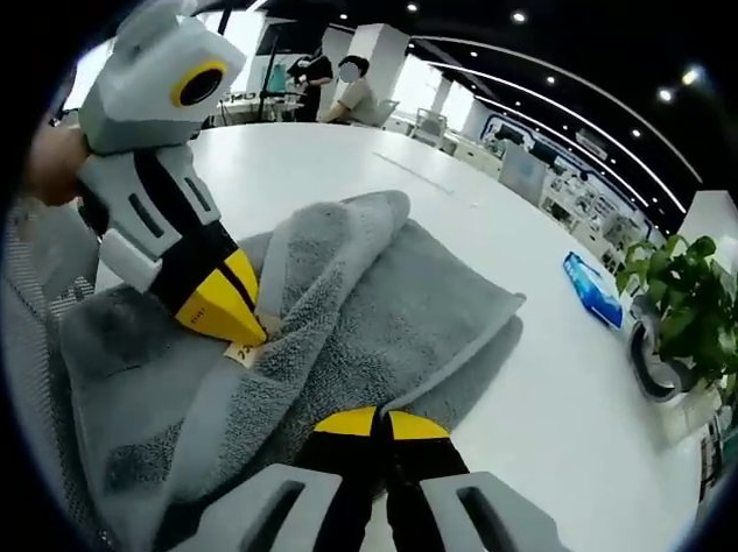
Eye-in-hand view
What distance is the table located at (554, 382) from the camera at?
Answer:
roughly 0.154 m
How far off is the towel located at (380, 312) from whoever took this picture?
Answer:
roughly 0.150 m
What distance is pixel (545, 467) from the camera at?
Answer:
roughly 0.092 m
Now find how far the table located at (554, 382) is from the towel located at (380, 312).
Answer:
roughly 0.169 m
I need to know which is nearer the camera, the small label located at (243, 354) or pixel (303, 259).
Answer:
the small label located at (243, 354)
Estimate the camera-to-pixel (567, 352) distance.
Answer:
roughly 0.189 m
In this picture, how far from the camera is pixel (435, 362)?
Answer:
roughly 0.129 m
